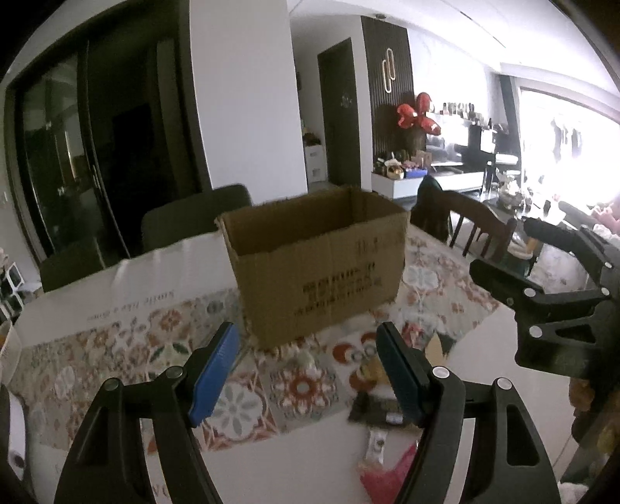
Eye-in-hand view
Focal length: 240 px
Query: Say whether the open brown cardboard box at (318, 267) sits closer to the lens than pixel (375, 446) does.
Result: Nope.
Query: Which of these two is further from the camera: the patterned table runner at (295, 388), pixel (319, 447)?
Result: The patterned table runner at (295, 388).
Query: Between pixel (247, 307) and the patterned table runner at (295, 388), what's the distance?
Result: Approx. 11.4 centimeters.
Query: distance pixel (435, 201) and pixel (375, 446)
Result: Approx. 71.6 centimeters.
